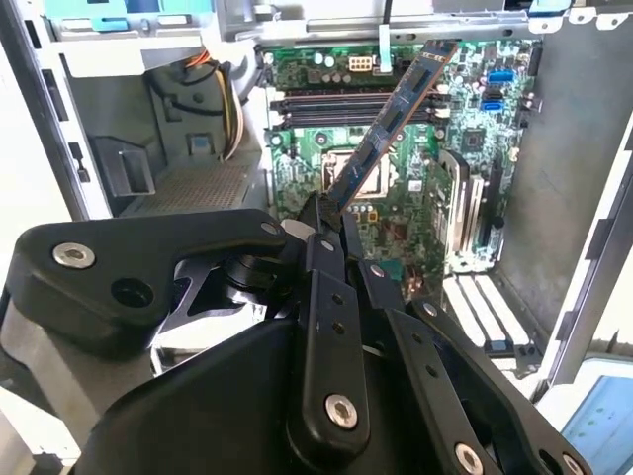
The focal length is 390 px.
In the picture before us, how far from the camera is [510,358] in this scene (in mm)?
341

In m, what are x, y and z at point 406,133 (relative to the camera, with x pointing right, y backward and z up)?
(0.088, -0.375, 0.099)

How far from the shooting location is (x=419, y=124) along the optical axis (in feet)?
1.214

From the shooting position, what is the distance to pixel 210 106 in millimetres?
369

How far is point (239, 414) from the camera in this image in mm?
62

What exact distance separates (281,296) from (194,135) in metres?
0.315

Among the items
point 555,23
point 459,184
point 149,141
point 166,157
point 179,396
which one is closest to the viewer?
point 179,396

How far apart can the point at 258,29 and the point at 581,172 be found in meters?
0.282

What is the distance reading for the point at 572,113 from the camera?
0.306m

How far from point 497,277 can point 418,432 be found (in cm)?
42.1

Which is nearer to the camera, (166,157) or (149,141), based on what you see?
(149,141)

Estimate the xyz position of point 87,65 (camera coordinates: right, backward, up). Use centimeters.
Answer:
(-12.4, -21.1, 9.3)

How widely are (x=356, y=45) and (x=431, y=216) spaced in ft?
0.570

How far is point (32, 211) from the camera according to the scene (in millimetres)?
240

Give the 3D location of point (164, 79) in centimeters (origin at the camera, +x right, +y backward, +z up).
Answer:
(-13.9, -35.7, 14.5)

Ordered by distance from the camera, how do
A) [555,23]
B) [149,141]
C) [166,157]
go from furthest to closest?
[166,157], [149,141], [555,23]

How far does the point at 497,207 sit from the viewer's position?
41.3 centimetres

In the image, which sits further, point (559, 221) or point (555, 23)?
point (559, 221)

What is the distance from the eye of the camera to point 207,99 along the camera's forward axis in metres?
0.366

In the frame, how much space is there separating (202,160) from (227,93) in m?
0.068

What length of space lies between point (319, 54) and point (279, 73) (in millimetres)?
40

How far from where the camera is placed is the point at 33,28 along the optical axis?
0.196m

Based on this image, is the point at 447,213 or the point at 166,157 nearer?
the point at 447,213
